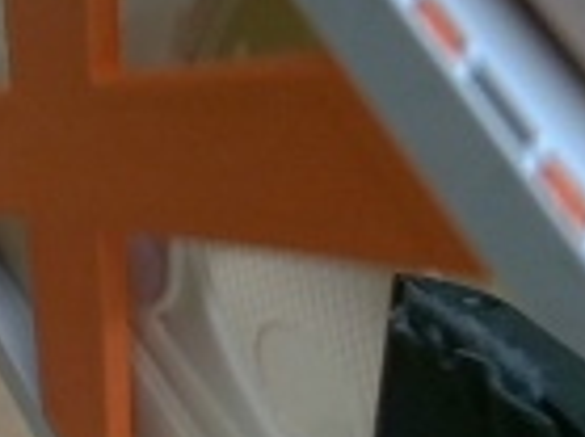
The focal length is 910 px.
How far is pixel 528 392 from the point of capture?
87 mm

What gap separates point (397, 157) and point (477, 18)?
20 mm

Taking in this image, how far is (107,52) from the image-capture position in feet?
0.580

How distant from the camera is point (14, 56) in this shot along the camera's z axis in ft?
0.639

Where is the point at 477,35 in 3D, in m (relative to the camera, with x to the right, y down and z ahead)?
(0.022, -0.023, 0.127)

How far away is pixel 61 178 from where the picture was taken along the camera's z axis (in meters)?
0.196

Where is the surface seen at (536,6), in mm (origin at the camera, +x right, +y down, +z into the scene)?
(30, -27, 134)

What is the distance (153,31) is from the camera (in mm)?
175

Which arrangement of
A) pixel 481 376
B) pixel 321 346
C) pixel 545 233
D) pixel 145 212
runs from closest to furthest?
1. pixel 481 376
2. pixel 545 233
3. pixel 145 212
4. pixel 321 346

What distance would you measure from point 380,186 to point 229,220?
34 millimetres

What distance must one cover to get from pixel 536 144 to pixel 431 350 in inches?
1.34

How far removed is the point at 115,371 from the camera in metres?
0.209

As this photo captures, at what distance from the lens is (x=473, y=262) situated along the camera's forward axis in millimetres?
115

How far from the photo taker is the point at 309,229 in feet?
0.490

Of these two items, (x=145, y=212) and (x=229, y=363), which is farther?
(x=229, y=363)

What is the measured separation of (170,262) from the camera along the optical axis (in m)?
0.217

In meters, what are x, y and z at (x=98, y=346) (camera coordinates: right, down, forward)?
(-0.044, 0.029, 0.206)

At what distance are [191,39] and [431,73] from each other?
60 millimetres

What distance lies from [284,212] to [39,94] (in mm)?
70

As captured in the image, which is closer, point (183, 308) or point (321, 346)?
point (183, 308)

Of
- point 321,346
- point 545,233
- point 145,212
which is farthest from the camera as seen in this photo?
point 321,346

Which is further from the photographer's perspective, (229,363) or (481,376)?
(229,363)
